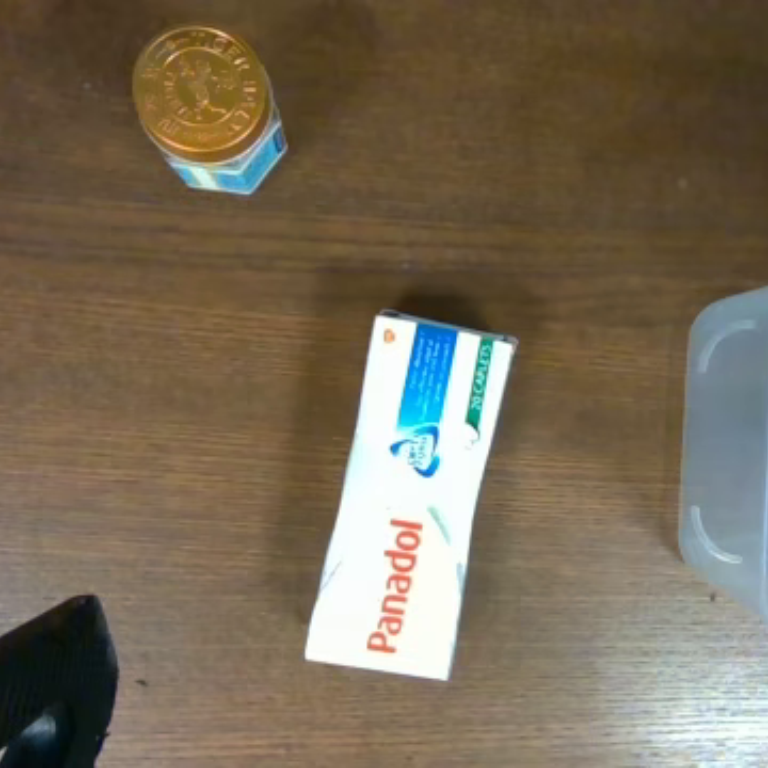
fingertip-to-gold lid at pixel column 203, row 92 lateral offset: left: 75 mm
approach-axis distance from the jaw tips to the gold lid at pixel column 203, row 92: 152 mm
the box at pixel column 389, row 604 forward separation from fingertips along the gripper's pointing direction: 107 mm
the gold lid at pixel column 203, row 92 above/below tool axis (wrist cam): up: 60 mm
